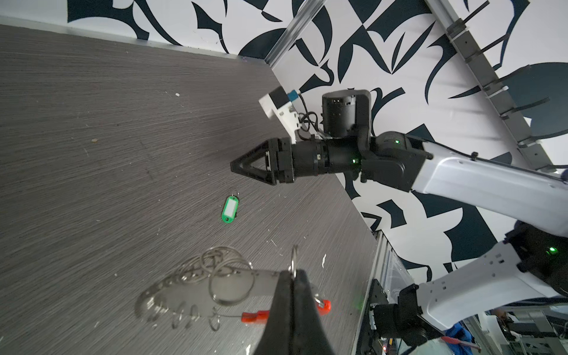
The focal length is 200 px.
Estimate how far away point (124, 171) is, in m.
0.274
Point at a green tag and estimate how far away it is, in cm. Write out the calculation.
Location: (229, 211)
Edge pixels: (226, 223), (234, 196)
Apparent size = sqrt((234 - 226)^2 + (223 - 196)^2) = 28 px
Actual size ≈ 4.8 cm
Depth = focal length * actual size / apparent size = 200 * 4.8 / 28 = 34.3 cm
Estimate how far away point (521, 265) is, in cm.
28.3
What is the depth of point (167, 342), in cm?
23.1
